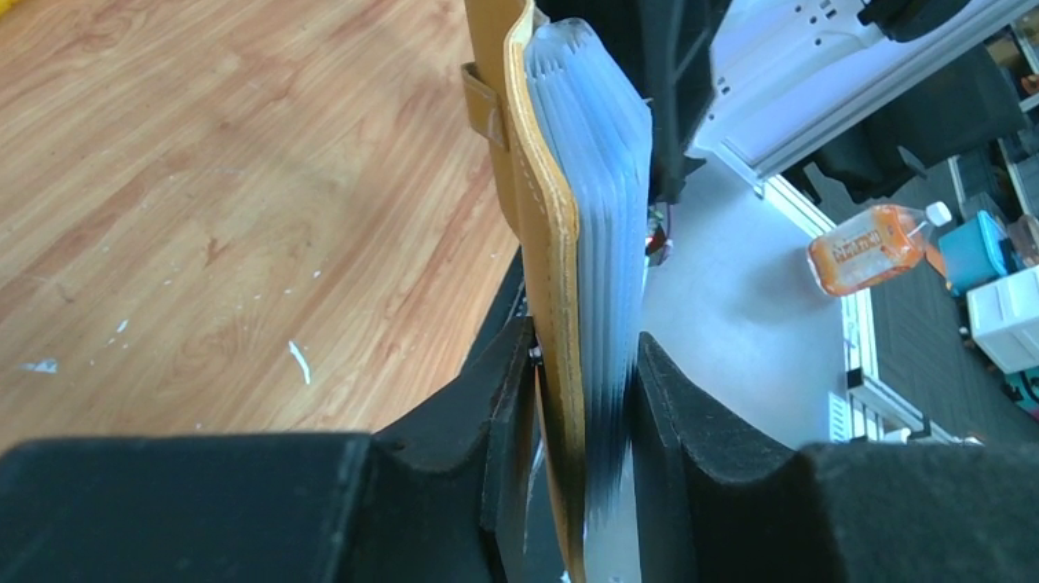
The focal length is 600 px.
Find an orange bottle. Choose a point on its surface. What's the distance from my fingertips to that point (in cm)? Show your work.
Where the fingertips would meet: at (587, 333), depth ≈ 14.9 cm
Orange bottle: at (877, 242), depth ≈ 85.6 cm
Ahead = object depth - fingertip depth = 85.6 - 14.9 = 70.7 cm
Right of the fingertips ≈ 41.6 cm
Down from the fingertips ≈ -4.3 cm
Straight-line distance = √(ahead² + right² + down²) = √(70.7² + 41.6² + (-4.3)²) = 82.1 cm
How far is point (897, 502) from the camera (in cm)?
3.2
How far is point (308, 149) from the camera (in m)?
0.502
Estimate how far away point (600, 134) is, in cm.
9.1
